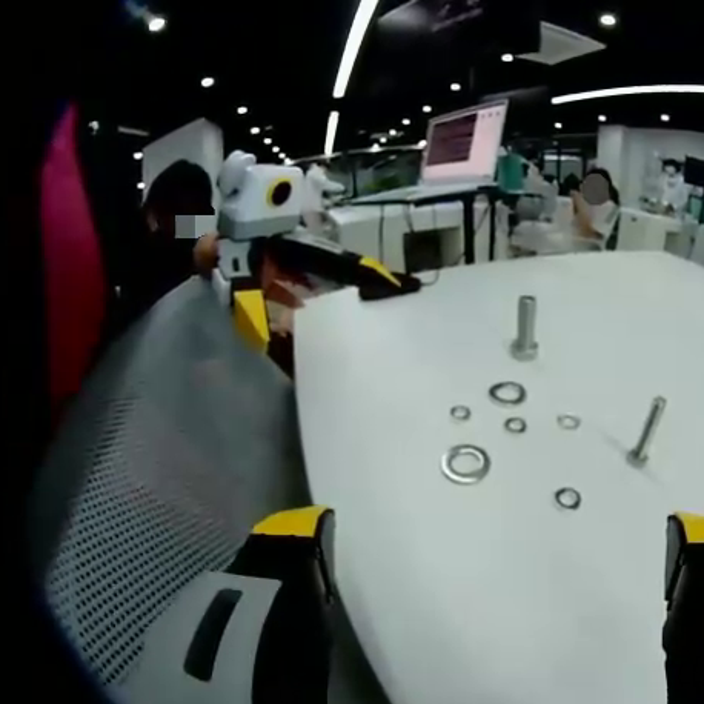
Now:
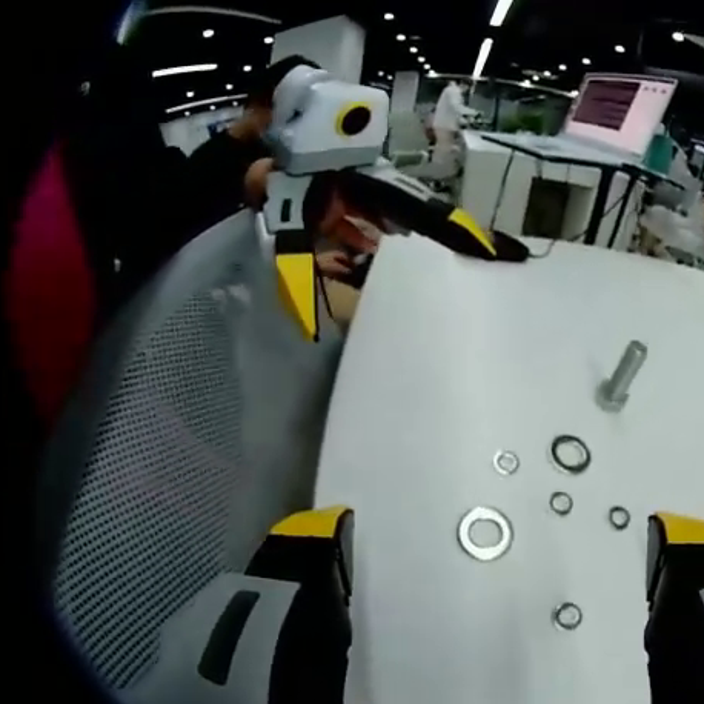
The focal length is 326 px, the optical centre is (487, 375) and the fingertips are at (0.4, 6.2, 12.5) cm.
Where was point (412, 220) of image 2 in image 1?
[331, 271]
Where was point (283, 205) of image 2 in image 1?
[233, 261]
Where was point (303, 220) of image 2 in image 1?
[250, 271]
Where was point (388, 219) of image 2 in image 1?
[311, 273]
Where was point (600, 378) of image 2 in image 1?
[509, 340]
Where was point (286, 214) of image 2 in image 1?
[237, 267]
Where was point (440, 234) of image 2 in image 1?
[355, 279]
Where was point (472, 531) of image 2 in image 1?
[453, 465]
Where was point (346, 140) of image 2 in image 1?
[275, 210]
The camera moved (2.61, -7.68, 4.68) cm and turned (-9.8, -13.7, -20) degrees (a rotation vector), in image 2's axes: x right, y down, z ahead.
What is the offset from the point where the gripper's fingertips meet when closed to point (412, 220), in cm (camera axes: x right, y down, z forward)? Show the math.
Match in image 1: (331, 271)
Lens distortion: too large to triangulate
Depth ≈ 21.9 cm
Right of the camera ≈ -5.6 cm
Down from the camera ≈ -11.5 cm
From the fingertips = (right, down, depth) - fingertips = (-5.6, -11.5, 21.9) - (0.4, 6.2, 12.5) = (-6.0, -17.7, 9.4) cm
Would the fingertips close on that exact spot? no
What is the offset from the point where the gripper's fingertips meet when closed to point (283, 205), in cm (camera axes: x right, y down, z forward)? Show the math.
Match in image 1: (233, 261)
Lens distortion: too large to triangulate
Depth ≈ 16.4 cm
Right of the camera ≈ -13.6 cm
Down from the camera ≈ -11.4 cm
From the fingertips = (right, down, depth) - fingertips = (-13.6, -11.4, 16.4) - (0.4, 6.2, 12.5) = (-14.0, -17.6, 3.9) cm
Would the fingertips close on that exact spot? no
